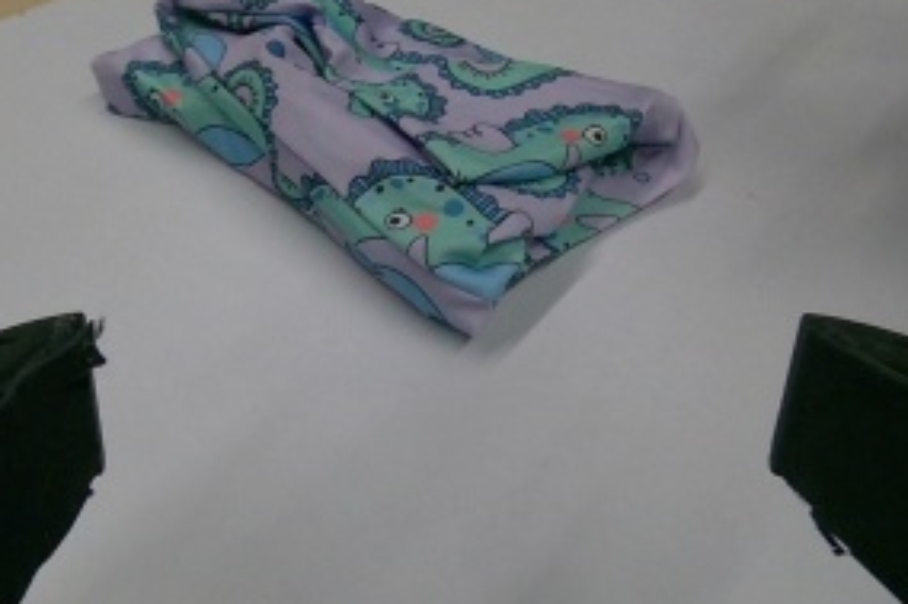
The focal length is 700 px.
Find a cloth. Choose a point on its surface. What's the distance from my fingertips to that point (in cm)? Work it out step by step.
Where the fingertips would meet: at (446, 382), depth ≈ 11.4 cm
Cloth: at (398, 129), depth ≈ 25.8 cm
Forward = object depth − fingertip depth = 25.8 − 11.4 = 14.4 cm
Right of the fingertips ≈ -0.6 cm
Down from the fingertips ≈ -8.4 cm
Straight-line distance = √(forward² + right² + down²) = √(14.4² + (-0.6)² + (-8.4)²) = 16.7 cm
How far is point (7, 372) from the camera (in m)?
0.08
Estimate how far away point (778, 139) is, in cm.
31.9
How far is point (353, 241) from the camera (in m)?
0.24
